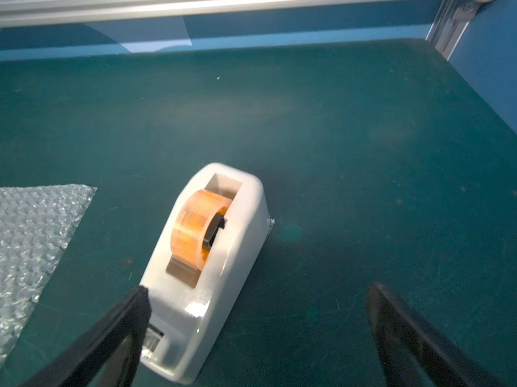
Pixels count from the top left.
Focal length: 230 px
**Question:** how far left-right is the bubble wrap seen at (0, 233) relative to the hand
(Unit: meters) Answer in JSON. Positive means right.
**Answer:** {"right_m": -0.226}

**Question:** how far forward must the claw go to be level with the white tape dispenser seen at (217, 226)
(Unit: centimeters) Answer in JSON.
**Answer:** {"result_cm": 5.1}

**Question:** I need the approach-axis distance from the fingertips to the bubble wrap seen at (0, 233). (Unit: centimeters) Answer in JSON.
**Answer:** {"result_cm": 9.8}

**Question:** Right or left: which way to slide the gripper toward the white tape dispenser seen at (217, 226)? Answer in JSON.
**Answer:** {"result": "left"}

